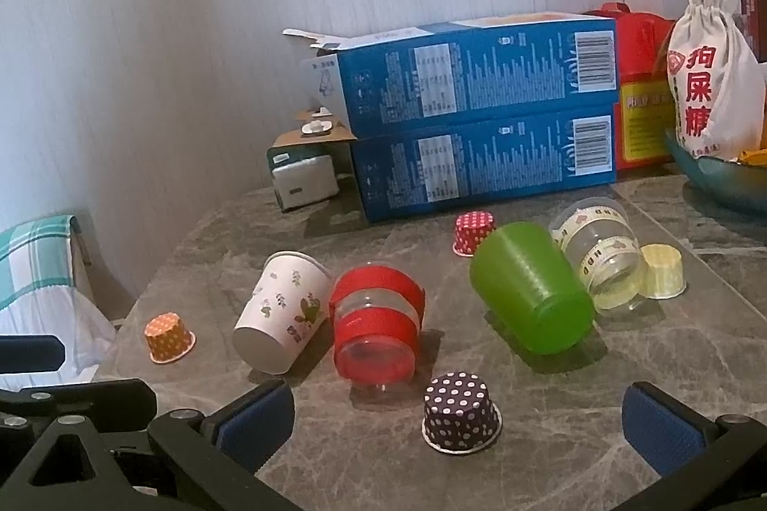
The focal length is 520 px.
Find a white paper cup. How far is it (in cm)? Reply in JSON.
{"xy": [285, 312], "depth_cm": 37.2}
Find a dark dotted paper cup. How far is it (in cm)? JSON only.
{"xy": [463, 421], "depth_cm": 29.1}
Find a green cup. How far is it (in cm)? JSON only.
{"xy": [521, 273], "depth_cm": 35.8}
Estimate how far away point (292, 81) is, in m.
0.763
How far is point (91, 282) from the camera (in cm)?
82.4
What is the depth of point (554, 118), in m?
0.580
